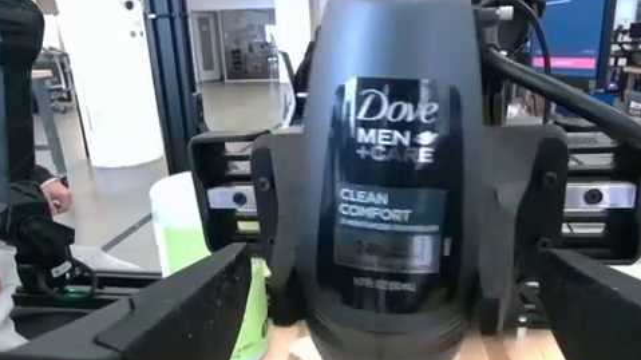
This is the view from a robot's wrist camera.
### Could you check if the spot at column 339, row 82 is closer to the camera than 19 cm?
Yes

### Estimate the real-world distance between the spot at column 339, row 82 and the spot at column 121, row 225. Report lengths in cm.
341.9

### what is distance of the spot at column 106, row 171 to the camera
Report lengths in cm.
449.5

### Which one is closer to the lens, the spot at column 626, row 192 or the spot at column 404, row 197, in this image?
spot at column 404, row 197

